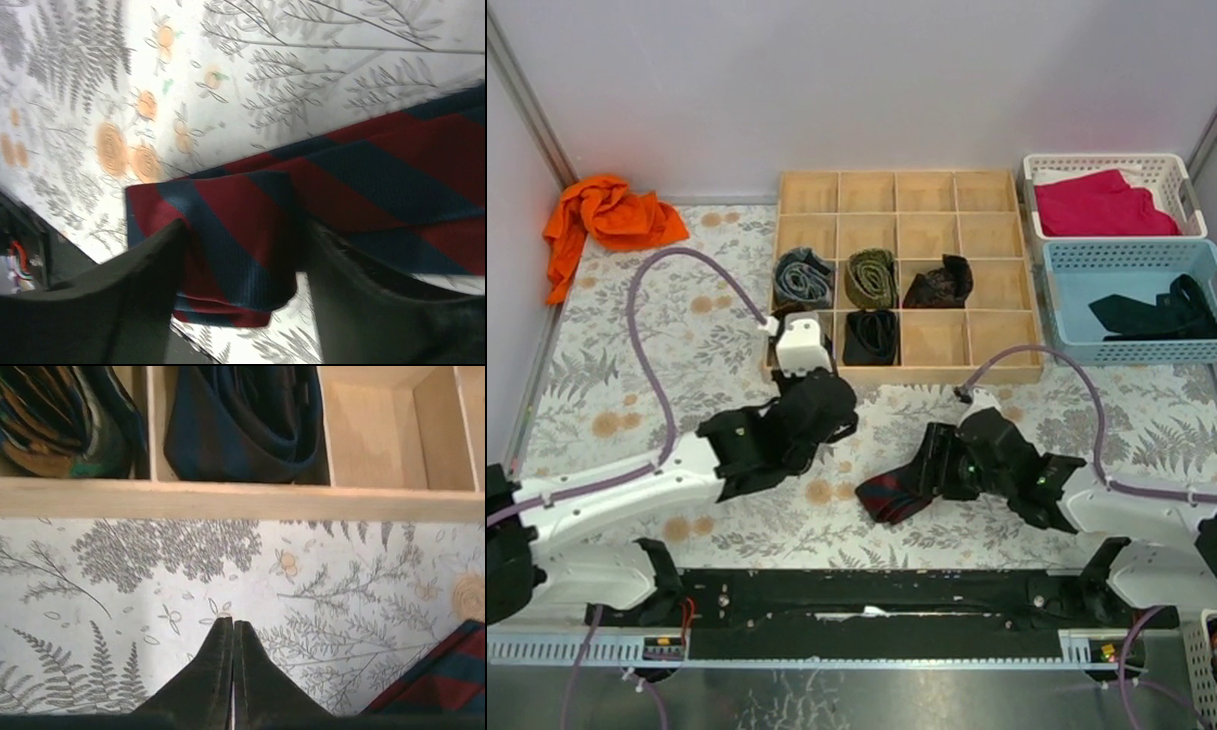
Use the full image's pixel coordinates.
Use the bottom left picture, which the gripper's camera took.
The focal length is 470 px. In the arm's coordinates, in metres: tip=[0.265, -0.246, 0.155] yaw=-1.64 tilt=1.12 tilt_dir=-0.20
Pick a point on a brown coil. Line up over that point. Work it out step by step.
Brown coil: at (36, 387)
Going straight down, the gripper lands at: (176, 653)
Offset right in the image ≈ -0.089 m
Offset up in the image ≈ 0.142 m
Image right, in the arm's axes = (cos(yaw), sin(yaw)) = (cos(-1.64), sin(-1.64)) = (-0.069, -0.998)
Image up, in the arm's axes = (-sin(yaw), cos(yaw)) = (0.998, -0.069)
Move = offset right · image right + offset up · image up = -0.089 · (-0.069, -0.998) + 0.142 · (0.998, -0.069) = (0.148, 0.079) m
Goal = tip + move = (0.265, -0.246) + (0.148, 0.079) = (0.413, -0.167) m
Length of the move = √(0.148² + 0.079²) = 0.168 m
Lined up to begin with (within 0.02 m)? 0.168 ≥ 0.02, so no
